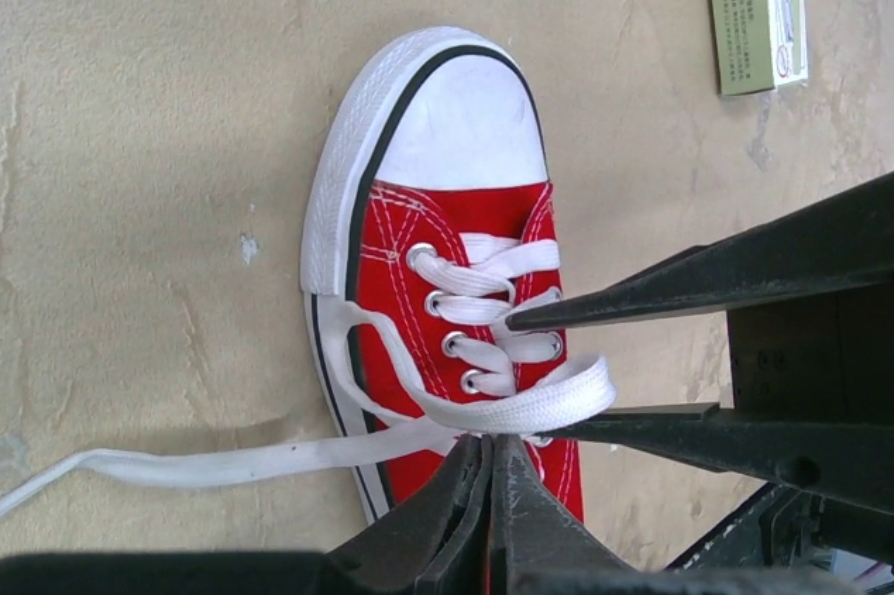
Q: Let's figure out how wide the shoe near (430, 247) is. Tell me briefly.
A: I'd estimate 8.5cm.
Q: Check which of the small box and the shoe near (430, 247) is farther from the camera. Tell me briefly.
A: Farther: the small box
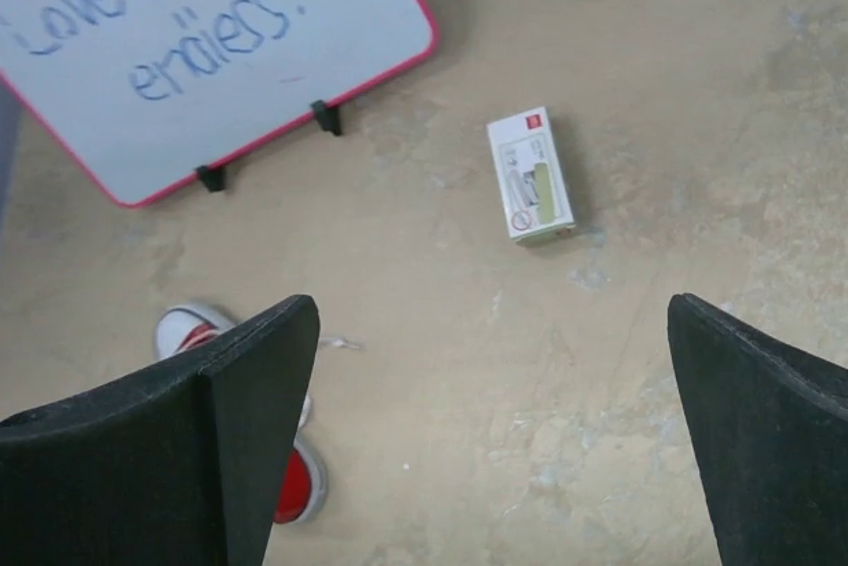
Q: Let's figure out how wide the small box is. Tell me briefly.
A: I'd estimate 5.4cm.
